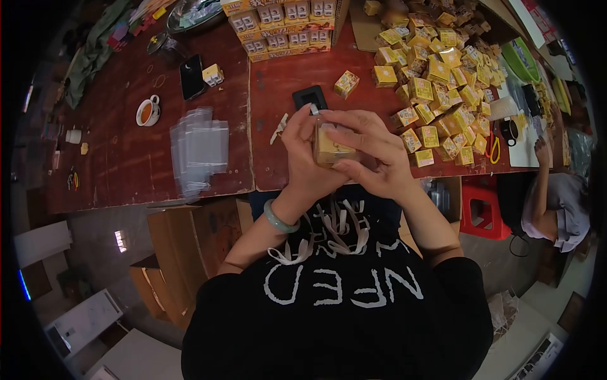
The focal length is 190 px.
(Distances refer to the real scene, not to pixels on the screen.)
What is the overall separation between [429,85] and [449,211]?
79.4 centimetres

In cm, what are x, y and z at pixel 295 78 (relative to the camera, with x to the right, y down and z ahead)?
(-2.7, -27.2, 40.5)

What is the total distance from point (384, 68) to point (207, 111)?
1.422 feet

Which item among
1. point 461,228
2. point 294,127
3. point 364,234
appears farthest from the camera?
point 461,228

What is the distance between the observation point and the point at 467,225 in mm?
846

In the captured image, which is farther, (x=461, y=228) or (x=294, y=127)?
(x=461, y=228)

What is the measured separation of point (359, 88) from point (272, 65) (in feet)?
0.725

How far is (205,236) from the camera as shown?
0.595m

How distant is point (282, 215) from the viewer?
29.5 centimetres

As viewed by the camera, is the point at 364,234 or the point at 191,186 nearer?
the point at 364,234

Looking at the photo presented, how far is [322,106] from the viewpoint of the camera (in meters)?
0.353

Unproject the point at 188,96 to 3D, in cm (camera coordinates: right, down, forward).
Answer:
(-31.1, -25.1, 38.9)

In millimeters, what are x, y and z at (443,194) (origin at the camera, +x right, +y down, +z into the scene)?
(751, 12, 878)

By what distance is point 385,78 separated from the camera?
0.361 metres

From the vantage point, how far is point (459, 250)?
10.43 inches

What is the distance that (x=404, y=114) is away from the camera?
0.356 metres

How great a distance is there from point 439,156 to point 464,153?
0.258ft

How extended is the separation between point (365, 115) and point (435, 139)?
0.927 ft

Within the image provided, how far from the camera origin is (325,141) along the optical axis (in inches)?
8.73

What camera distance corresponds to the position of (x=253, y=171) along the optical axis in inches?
17.05

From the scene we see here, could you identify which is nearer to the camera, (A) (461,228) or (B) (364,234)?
(B) (364,234)

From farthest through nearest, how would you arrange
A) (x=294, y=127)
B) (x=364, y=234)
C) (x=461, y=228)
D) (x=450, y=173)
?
(x=461, y=228) → (x=450, y=173) → (x=364, y=234) → (x=294, y=127)

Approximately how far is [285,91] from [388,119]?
25.2 cm
